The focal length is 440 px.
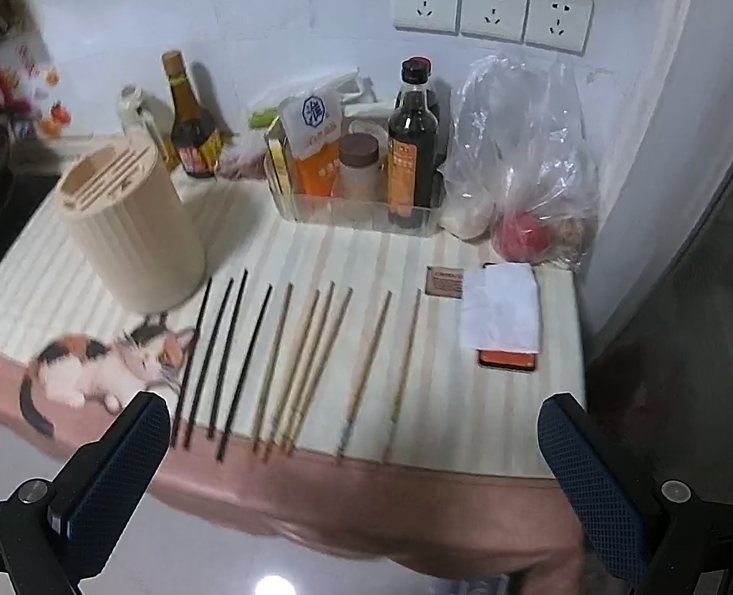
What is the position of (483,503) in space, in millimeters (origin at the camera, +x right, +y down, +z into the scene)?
(127, 226, 433)

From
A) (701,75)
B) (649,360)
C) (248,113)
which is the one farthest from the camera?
(248,113)

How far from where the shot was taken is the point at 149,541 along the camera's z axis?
1060 millimetres

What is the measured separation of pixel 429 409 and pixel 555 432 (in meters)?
0.404

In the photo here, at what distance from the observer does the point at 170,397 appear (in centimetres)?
50.9

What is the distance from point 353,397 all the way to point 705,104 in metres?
0.538

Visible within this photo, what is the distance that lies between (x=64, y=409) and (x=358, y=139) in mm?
560

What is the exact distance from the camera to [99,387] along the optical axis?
513 mm

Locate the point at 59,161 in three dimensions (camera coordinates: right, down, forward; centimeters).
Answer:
(-71.0, -30.6, 80.9)

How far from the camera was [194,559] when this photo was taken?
1.040 metres

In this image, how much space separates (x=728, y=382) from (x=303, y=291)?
592 millimetres

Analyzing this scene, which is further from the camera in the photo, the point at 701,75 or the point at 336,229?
the point at 336,229

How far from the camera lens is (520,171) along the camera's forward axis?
1.771ft

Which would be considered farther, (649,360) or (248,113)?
(248,113)

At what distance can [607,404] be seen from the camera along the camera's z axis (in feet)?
2.610

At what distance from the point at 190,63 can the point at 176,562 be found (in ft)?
4.132

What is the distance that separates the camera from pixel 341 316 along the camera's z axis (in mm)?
571

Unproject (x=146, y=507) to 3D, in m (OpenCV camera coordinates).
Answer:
(-0.659, 0.648, 1.115)

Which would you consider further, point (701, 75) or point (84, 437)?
point (84, 437)

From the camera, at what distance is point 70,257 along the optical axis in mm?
642

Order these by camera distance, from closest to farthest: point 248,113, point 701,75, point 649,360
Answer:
point 701,75, point 649,360, point 248,113

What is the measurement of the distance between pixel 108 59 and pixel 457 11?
23.60 inches

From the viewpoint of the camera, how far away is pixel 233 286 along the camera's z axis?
60.1 cm
